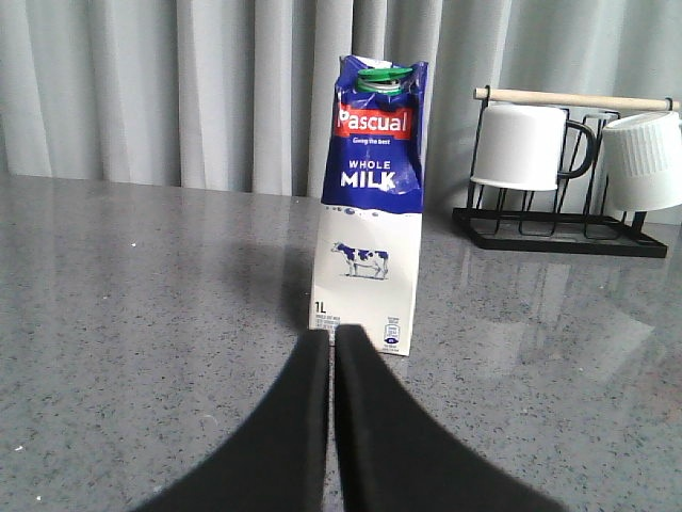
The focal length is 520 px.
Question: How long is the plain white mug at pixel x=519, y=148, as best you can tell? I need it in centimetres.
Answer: 12.8 centimetres

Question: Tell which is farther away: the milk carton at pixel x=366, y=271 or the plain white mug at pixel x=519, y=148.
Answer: the plain white mug

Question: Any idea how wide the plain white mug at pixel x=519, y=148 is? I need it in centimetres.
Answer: 9.0 centimetres

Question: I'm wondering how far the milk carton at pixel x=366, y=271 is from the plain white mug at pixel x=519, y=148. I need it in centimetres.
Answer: 30.2 centimetres

